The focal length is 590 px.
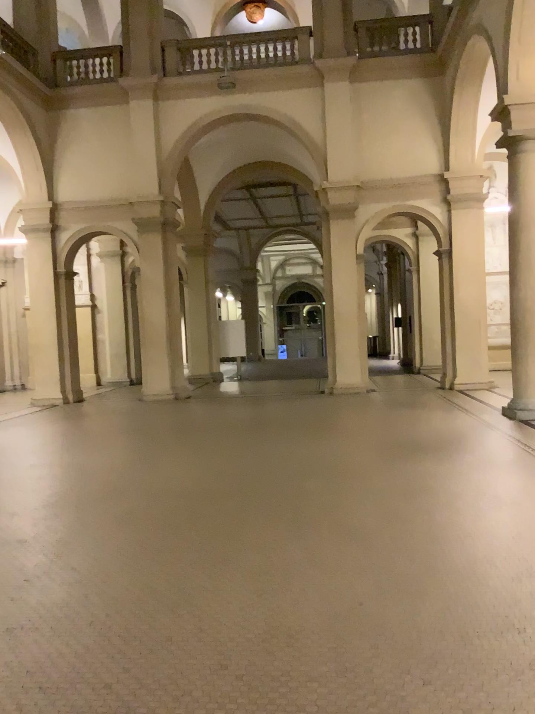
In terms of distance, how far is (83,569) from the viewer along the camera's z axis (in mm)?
3732

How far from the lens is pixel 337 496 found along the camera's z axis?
5.00 m

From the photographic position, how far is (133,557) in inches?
153

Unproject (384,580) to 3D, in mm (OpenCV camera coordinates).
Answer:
(675, 1318, 3387)

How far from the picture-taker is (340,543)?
156 inches

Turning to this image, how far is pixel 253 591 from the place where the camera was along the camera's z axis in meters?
3.31

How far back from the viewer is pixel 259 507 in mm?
4820

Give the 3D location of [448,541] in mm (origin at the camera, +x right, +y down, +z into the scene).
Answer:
(1210, 1272, 3936)

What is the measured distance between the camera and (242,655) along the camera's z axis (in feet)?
8.75

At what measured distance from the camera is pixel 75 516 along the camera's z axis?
4.77 m

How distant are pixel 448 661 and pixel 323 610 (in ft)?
2.28

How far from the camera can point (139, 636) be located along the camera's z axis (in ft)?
9.46

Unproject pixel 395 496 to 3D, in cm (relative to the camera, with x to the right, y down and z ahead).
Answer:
(107, 122, 492)

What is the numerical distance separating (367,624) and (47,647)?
1.54 metres
